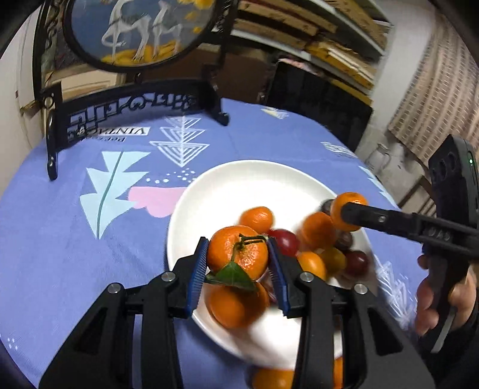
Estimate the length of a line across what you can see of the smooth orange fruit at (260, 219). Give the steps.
Real span ≈ 3.1 cm
Edges: (244, 211), (272, 225)
Apparent span = sqrt((272 - 244)^2 + (225 - 211)^2) = 31 px
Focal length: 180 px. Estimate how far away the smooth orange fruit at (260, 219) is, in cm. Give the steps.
Depth = focal length * real span / apparent span = 180 * 3.1 / 31 = 18.0 cm
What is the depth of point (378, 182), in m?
0.429
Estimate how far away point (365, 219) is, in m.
0.127
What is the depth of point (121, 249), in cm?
15.7
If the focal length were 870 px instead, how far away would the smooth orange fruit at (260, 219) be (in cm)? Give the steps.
Depth = focal length * real span / apparent span = 870 * 3.1 / 31 = 87.0 cm
